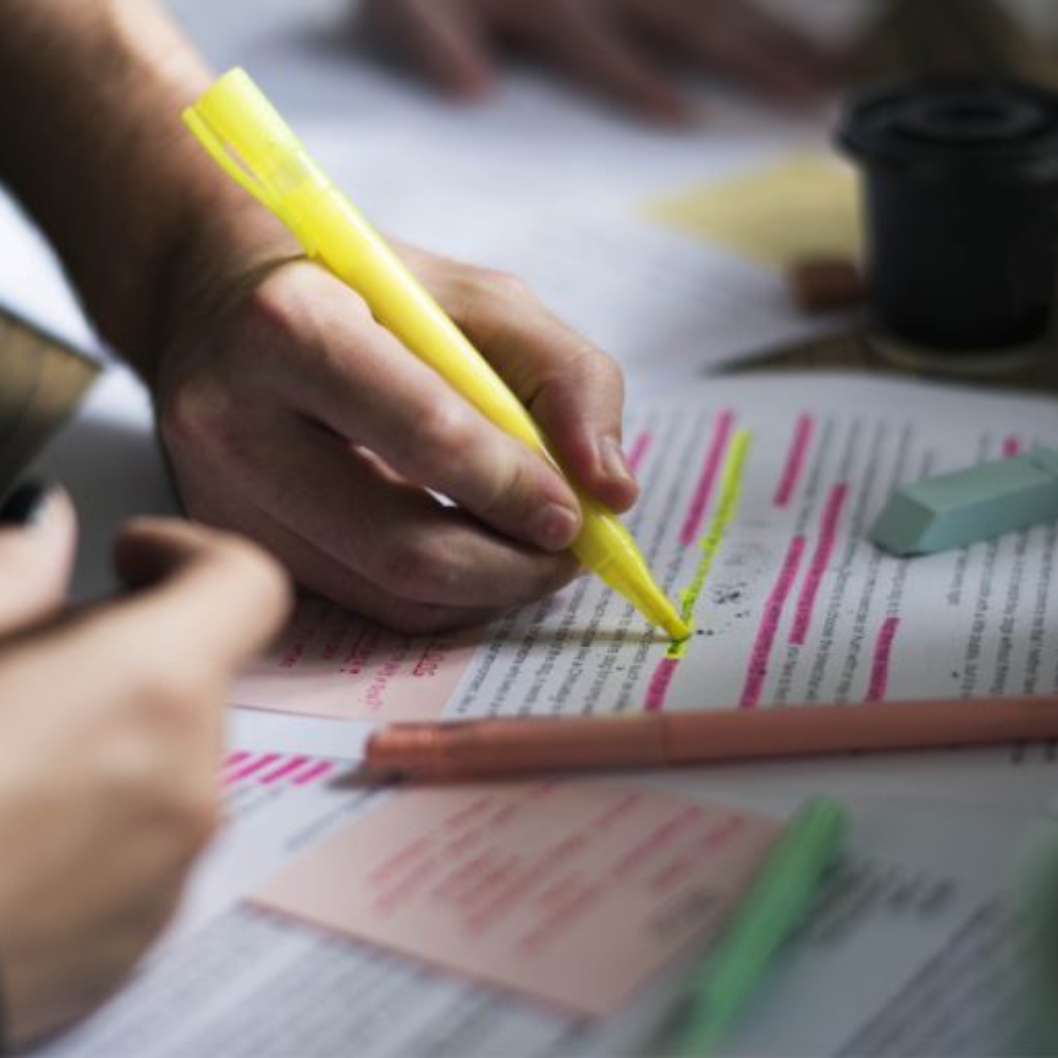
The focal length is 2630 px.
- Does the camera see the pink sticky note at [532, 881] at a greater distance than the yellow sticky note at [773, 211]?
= no
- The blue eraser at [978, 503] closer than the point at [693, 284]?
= yes
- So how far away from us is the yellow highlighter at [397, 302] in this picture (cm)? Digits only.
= 53.6
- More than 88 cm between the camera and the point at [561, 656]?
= no
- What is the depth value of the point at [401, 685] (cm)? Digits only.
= 52.9
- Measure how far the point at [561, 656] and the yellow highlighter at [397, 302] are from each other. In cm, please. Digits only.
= 7.9
